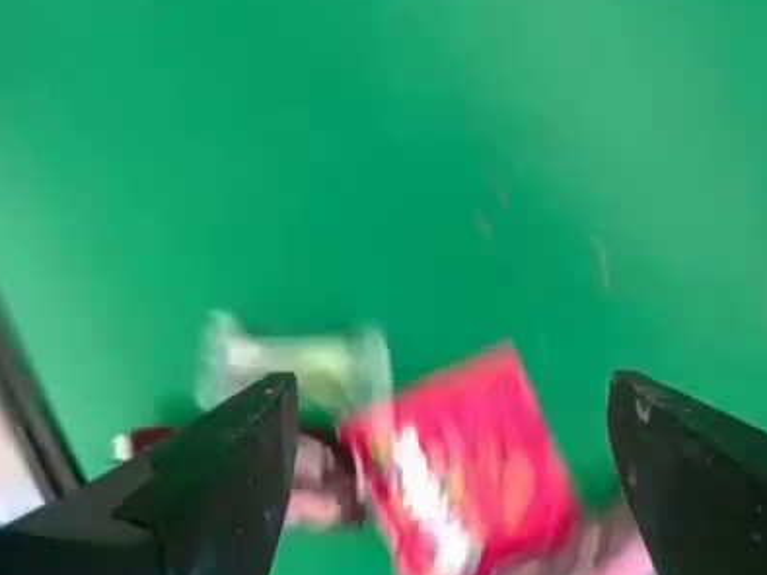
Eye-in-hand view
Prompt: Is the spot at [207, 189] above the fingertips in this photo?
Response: Yes.

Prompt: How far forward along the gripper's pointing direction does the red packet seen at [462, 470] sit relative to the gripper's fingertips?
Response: 10.5 centimeters along the approach axis.

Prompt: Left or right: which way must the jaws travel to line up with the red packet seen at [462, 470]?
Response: Right, I think.

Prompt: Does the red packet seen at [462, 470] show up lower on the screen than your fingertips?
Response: Yes.

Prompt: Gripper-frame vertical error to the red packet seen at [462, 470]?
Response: You'd move 9.3 centimeters down.

